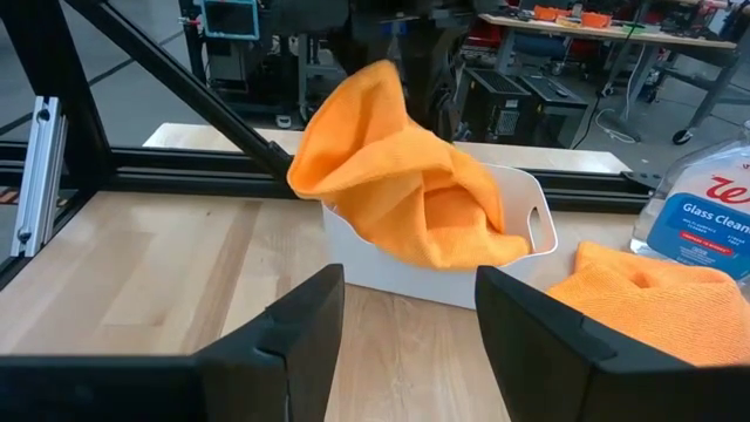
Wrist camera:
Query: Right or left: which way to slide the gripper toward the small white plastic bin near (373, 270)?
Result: left
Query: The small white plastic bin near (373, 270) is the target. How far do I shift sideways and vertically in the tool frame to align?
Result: 1.4 cm left, then 10.6 cm down
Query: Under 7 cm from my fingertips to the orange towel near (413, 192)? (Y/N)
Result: N
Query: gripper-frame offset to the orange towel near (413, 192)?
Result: 1.5 cm right, then 2.9 cm down, then 17.1 cm forward
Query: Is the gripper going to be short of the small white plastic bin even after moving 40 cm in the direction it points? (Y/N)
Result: N
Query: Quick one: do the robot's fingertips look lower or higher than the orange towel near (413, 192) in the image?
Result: lower
